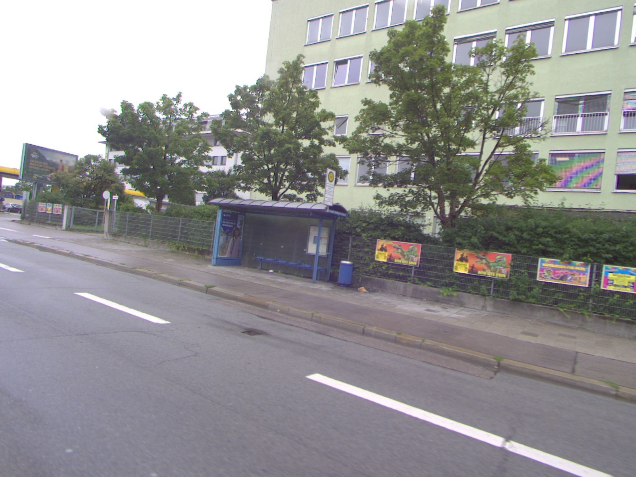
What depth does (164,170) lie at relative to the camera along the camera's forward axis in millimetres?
21310

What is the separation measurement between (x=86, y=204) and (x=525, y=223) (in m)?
33.1

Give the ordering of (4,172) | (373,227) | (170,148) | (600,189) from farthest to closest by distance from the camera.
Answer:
(4,172)
(170,148)
(600,189)
(373,227)

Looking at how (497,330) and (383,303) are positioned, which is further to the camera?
(383,303)

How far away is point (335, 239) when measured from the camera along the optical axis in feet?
48.1

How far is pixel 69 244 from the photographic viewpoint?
64.4 feet

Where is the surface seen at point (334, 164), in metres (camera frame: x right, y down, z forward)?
(0.82, -3.45, 19.12)

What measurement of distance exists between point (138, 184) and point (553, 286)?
2013 centimetres

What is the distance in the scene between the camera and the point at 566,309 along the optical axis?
32.7 feet

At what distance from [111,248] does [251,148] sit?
8.29m

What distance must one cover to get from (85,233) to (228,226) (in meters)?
17.7

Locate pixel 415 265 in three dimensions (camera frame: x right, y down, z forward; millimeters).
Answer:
(3166, 846, 12500)

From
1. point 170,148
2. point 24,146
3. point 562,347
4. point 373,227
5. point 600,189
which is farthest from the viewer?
point 24,146

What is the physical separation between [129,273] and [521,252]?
12.0m

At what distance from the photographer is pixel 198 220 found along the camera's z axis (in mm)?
19521

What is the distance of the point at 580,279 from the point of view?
9909 mm

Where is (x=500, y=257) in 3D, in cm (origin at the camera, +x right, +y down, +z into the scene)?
(530, 54, 1102)

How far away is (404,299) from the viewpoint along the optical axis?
1195 cm

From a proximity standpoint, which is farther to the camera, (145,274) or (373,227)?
(373,227)

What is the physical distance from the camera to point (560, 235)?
34.1 feet

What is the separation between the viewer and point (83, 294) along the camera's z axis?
812cm

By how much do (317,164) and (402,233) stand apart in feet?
16.2

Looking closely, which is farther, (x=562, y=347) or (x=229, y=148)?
(x=229, y=148)
